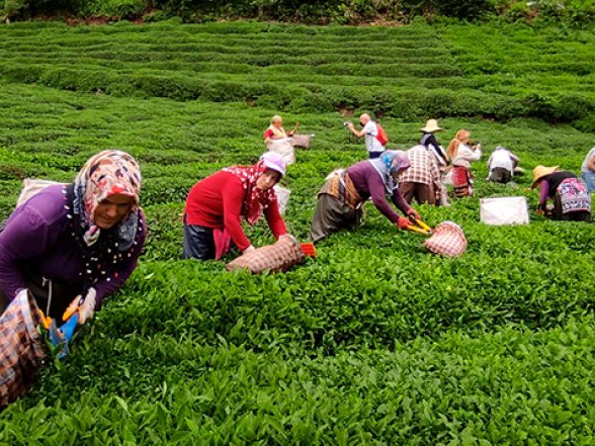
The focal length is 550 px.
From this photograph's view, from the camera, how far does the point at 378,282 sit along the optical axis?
16.4 feet

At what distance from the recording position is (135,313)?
407 cm

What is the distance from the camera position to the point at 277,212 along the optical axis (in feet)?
18.0

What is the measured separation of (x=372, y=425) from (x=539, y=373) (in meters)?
1.38

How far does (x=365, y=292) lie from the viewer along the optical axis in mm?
4840

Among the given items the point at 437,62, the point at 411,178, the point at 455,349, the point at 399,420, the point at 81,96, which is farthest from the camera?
the point at 437,62

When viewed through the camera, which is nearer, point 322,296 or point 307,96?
point 322,296

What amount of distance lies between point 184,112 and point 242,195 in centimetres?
1523

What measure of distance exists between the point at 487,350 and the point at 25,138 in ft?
41.3

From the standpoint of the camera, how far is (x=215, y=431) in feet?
8.81

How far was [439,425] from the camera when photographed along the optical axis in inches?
127

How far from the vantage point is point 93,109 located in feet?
62.5

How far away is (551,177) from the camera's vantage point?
28.9 feet

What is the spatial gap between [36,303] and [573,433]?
3192 mm

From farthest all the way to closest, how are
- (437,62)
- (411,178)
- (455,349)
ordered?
(437,62), (411,178), (455,349)

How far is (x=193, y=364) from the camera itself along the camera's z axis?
354 cm

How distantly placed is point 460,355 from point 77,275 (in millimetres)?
2782

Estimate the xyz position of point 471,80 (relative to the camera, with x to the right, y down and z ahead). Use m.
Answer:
(7.64, -6.31, 24.74)

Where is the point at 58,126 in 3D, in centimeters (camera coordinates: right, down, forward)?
(-682, -274, 1522)

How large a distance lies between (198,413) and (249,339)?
4.24 ft

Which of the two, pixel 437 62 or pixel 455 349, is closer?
pixel 455 349

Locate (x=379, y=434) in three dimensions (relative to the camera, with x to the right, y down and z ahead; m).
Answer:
(0.45, 1.16, 3.04)

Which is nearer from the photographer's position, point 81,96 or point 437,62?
point 81,96
